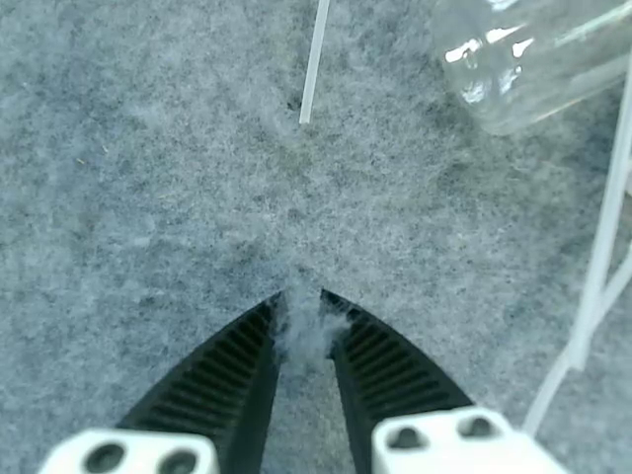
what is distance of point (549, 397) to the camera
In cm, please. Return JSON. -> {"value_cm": 12.2}
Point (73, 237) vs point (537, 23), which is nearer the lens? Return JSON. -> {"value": "point (537, 23)"}
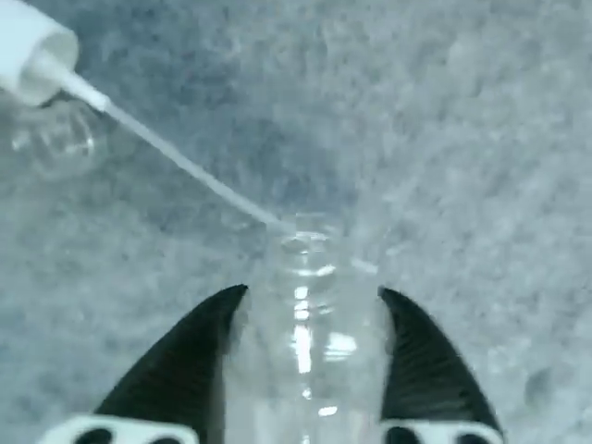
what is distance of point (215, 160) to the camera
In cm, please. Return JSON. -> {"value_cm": 13.4}
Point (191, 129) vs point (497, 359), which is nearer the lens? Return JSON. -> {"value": "point (191, 129)"}
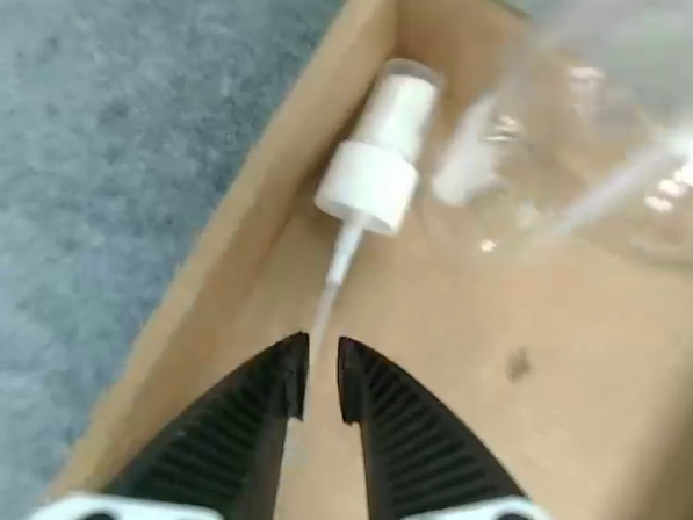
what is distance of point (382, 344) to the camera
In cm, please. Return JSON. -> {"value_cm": 14.5}
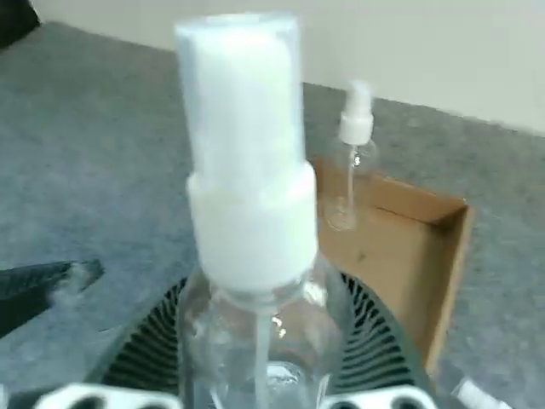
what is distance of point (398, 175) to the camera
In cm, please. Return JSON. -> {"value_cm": 38.5}
